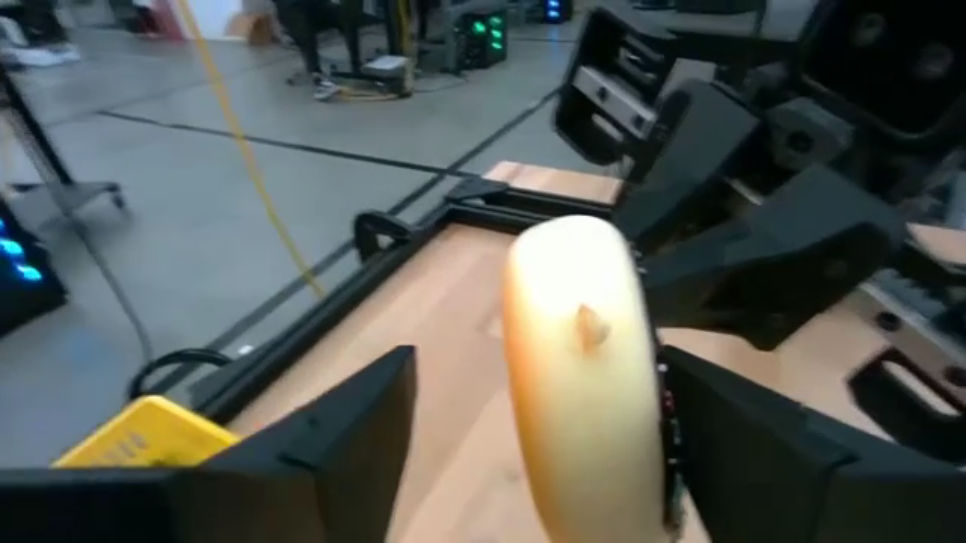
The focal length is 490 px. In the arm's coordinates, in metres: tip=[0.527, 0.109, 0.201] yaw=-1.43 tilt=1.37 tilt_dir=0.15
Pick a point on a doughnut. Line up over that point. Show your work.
Doughnut: at (581, 362)
Going straight down, the gripper lands at: (532, 362)
Offset right in the image ≈ 0.007 m
Offset up in the image ≈ -0.017 m
Image right, in the arm's axes = (cos(yaw), sin(yaw)) = (cos(-1.43), sin(-1.43)) = (0.140, -0.990)
Image up, in the arm's axes = (-sin(yaw), cos(yaw)) = (0.990, 0.140)
Move = offset right * image right + offset up * image up = 0.007 * (0.140, -0.990) + (-0.017) * (0.990, 0.140) = (-0.016, -0.009) m
New position = tip + move = (0.527, 0.109) + (-0.016, -0.009) = (0.511, 0.100) m
Length of the move = sqrt((-0.016)^2 + (-0.009)^2) = 0.018 m
Lined up to begin with (within 0.02 m)? 0.018 < 0.02, so yes
